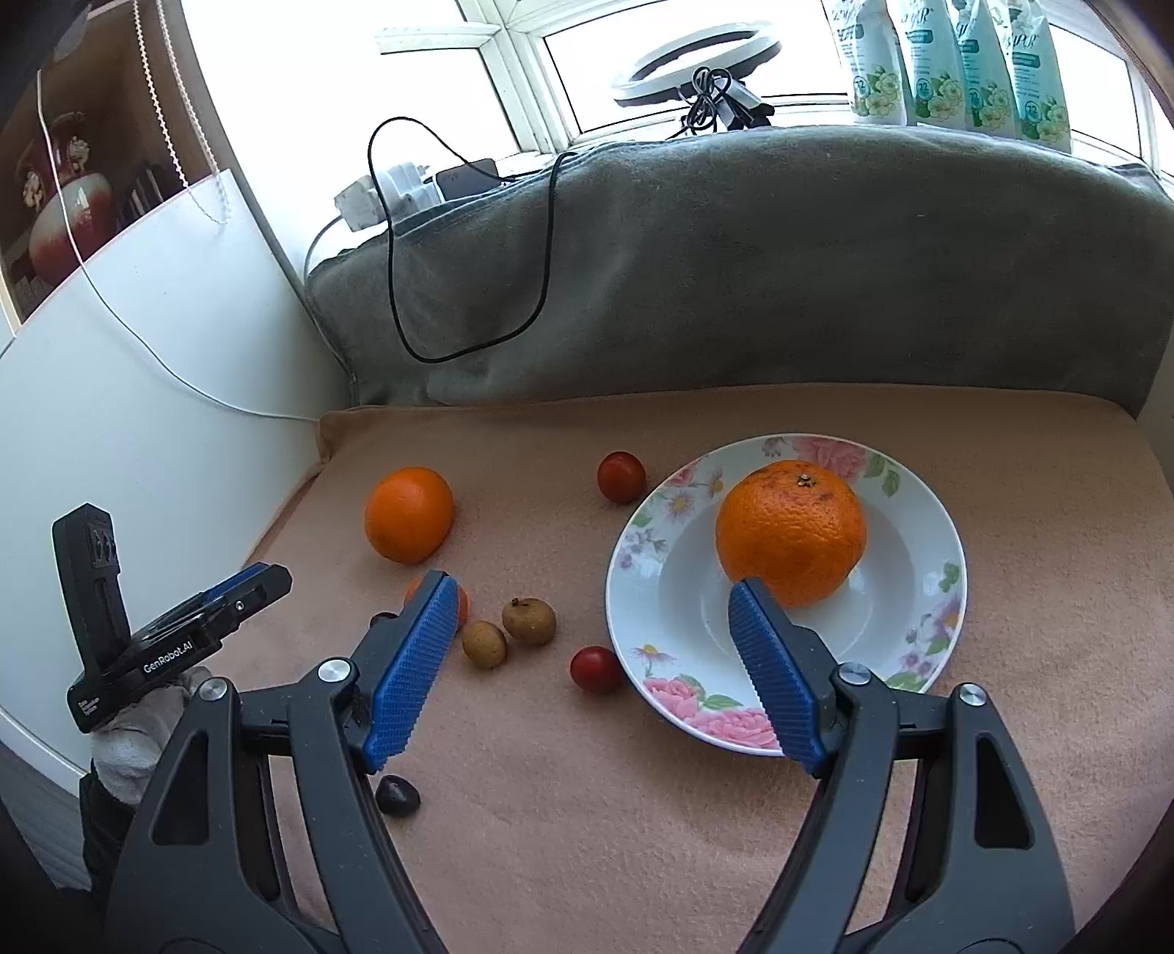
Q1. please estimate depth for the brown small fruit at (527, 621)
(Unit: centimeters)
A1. 22.9 cm or so.

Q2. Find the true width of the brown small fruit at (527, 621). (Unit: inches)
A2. The brown small fruit at (527, 621): about 1.1 in.

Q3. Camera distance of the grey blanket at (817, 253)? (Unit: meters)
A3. Close to 0.219 m.

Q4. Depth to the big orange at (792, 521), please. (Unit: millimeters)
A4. I'd estimate 177 mm.

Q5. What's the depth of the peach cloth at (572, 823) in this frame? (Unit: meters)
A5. I'd say 0.157 m.

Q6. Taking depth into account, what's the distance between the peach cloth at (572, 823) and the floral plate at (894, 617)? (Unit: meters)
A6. About 0.176 m.

